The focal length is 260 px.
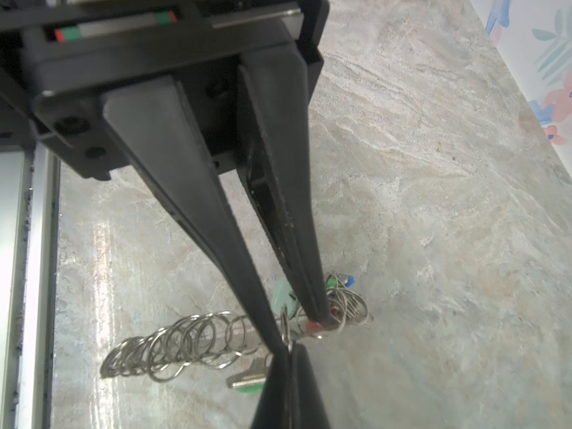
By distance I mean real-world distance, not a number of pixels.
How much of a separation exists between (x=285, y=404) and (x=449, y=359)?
0.292 meters

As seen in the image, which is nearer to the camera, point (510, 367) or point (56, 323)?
point (56, 323)

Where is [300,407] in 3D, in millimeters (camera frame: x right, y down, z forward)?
(4, 45, 67)

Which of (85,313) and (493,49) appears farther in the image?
(493,49)

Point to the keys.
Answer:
(336, 296)

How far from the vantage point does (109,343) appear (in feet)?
0.723

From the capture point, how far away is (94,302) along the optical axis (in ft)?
0.743

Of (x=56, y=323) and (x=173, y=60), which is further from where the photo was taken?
(x=56, y=323)

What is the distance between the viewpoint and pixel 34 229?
23.5cm

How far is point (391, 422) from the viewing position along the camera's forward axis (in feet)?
0.815

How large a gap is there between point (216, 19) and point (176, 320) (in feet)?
0.724

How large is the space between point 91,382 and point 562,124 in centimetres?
72.6

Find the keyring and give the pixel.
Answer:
[177, 347]

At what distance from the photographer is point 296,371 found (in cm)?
7.9

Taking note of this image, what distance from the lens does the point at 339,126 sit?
0.348m

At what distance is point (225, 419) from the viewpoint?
0.221 meters

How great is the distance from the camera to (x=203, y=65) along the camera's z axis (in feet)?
0.247

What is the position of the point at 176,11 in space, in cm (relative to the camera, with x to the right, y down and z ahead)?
(-3.4, -5.9, 8.1)

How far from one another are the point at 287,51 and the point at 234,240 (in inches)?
2.22
